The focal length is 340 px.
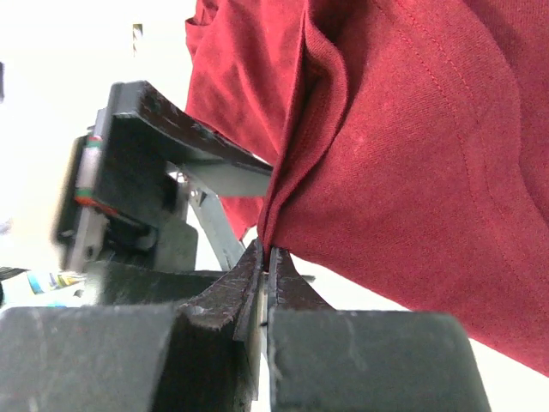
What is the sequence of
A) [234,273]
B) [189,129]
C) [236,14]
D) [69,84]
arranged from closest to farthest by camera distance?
1. [234,273]
2. [189,129]
3. [236,14]
4. [69,84]

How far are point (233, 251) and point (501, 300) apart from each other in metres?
0.394

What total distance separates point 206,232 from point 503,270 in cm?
49.8

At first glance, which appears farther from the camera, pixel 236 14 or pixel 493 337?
pixel 236 14

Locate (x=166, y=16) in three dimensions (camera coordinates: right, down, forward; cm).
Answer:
(-17.2, -28.1, 50.2)

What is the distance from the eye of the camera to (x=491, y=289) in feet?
0.544

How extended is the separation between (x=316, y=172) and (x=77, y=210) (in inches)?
4.09

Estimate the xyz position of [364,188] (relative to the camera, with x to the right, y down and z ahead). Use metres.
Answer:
(0.033, -0.006, 0.133)

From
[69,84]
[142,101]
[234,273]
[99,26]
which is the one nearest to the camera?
[234,273]

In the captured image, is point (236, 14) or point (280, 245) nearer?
point (280, 245)

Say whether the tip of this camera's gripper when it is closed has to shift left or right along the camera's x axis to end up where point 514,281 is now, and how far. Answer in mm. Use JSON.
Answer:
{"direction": "right", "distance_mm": 119}

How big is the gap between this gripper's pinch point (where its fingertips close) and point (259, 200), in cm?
24.9

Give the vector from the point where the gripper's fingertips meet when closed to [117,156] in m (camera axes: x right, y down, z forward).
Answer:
(-0.070, -0.040, 0.006)

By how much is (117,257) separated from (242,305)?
10.7cm

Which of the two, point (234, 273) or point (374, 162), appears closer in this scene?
point (234, 273)

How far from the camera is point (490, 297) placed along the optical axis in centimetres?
16.7

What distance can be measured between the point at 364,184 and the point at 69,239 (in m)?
0.123

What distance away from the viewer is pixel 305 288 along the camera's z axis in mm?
90

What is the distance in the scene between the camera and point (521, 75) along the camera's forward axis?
14.5 cm

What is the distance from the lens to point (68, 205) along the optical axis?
0.465 ft

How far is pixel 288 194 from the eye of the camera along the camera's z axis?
0.137 metres

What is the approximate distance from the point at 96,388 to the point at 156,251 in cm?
15.4

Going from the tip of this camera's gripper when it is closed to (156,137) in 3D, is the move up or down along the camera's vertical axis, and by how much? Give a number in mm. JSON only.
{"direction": "up", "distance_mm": 51}

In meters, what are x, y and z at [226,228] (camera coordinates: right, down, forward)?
(-0.085, 0.038, 0.520)

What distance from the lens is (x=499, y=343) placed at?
0.567ft

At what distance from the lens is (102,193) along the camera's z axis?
0.473 feet

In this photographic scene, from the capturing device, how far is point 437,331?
0.106 ft
